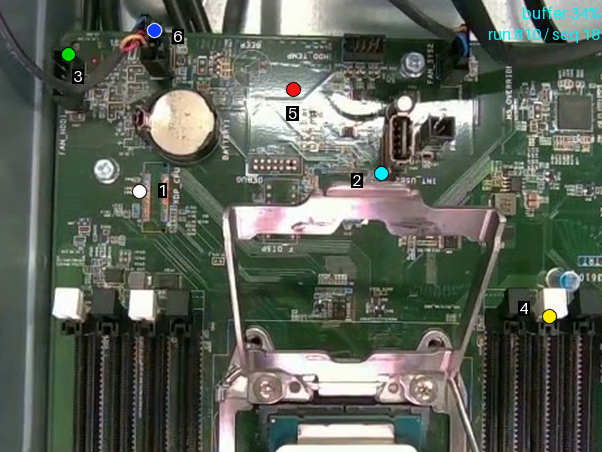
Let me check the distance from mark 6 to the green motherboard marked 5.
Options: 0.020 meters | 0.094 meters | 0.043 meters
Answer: 0.043 meters
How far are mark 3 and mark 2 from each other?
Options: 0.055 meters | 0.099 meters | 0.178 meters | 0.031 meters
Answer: 0.099 meters
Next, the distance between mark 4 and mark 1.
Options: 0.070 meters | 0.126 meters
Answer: 0.126 meters
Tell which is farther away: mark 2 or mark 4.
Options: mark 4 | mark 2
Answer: mark 2
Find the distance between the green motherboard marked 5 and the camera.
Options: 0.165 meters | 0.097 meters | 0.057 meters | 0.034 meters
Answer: 0.165 meters
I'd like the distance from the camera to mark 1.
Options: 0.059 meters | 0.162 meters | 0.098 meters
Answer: 0.162 meters
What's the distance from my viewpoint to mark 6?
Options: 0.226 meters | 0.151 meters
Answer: 0.151 meters
